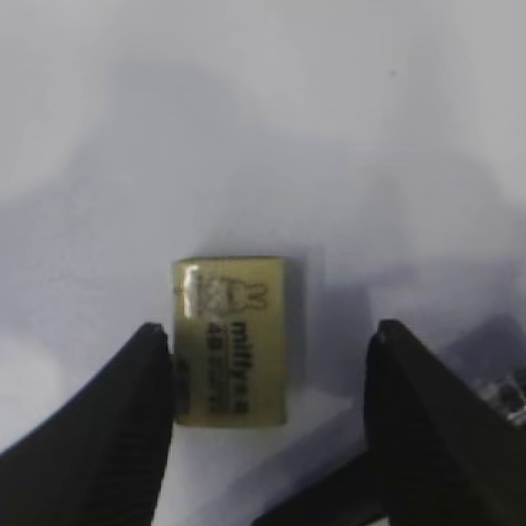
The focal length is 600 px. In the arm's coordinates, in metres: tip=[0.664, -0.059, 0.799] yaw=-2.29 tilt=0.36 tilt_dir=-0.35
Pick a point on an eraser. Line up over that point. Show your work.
Eraser: pixel (231, 341)
Going straight down, the gripper lands at: (264, 339)
Offset right in the image ≈ -0.005 m
Offset up in the image ≈ 0.002 m
Image right, in the arm's axes = (cos(yaw), sin(yaw)) = (cos(-2.29), sin(-2.29)) = (-0.659, -0.752)
Image up, in the arm's axes = (-sin(yaw), cos(yaw)) = (0.752, -0.659)
Move = offset right × image right + offset up × image up = -0.005 × (-0.659, -0.752) + 0.002 × (0.752, -0.659) = (0.005, 0.002) m
New position = tip + move = (0.664, -0.059) + (0.005, 0.002) = (0.669, -0.057) m
Length of the move = √(0.005² + 0.002²) = 0.005 m
Lined up before the move (within 0.02 m)? 0.005 < 0.02, so yes
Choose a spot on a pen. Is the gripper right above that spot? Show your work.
Pen: pixel (520, 382)
Going straight down, the gripper lands at: (264, 339)
Offset right in the image ≈ 0.049 m
Offset up in the image ≈ -0.006 m
Image right, in the arm's axes = (cos(yaw), sin(yaw)) = (cos(-2.29), sin(-2.29)) = (-0.659, -0.752)
Image up, in the arm's axes = (-sin(yaw), cos(yaw)) = (0.752, -0.659)
Move = offset right × image right + offset up × image up = 0.049 × (-0.659, -0.752) + (-0.006) × (0.752, -0.659) = (-0.037, -0.033) m
New position = tip + move = (0.664, -0.059) + (-0.037, -0.033) = (0.627, -0.092) m
Length of the move = √((-0.037)² + (-0.033)²) = 0.050 m
Lined up (within 0.02 m)? 0.050 ≥ 0.02, so no
